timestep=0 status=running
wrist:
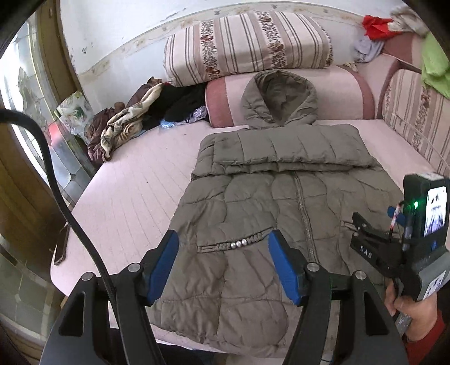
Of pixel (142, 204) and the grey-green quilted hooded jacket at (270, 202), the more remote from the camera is pixel (142, 204).
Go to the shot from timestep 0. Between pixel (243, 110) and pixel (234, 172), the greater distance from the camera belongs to pixel (243, 110).
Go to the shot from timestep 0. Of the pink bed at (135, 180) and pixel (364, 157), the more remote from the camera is the pink bed at (135, 180).
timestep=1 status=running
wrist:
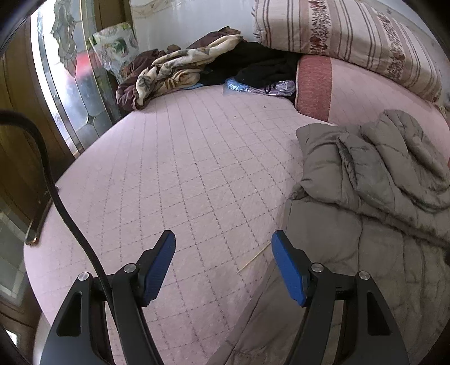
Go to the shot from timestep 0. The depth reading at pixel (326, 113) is 60.6 cm.
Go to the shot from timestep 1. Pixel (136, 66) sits 57.1 cm from the camera.
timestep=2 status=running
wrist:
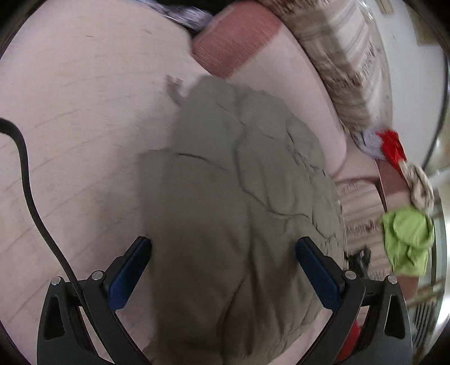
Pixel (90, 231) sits 8.8 cm from the camera.
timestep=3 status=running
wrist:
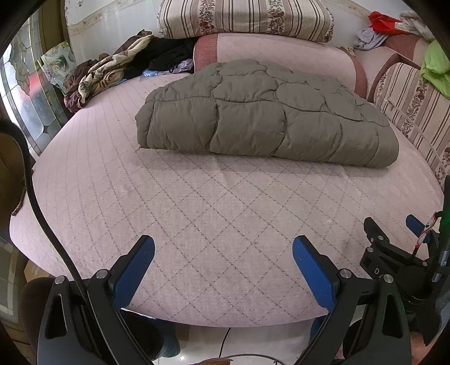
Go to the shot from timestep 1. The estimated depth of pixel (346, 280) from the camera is 6.3 cm.
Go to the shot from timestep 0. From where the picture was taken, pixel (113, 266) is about 31.1 cm away.
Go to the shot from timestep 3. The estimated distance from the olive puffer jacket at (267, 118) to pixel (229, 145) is 6.7 cm.
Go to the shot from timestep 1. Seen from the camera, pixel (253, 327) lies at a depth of 10.9 cm.
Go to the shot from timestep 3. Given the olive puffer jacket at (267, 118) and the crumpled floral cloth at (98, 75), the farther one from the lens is the crumpled floral cloth.
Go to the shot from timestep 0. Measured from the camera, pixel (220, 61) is 58.8 cm away.
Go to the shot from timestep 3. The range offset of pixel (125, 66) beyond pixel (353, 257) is 42.0 cm.
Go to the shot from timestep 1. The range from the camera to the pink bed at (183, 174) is 28.4 cm.
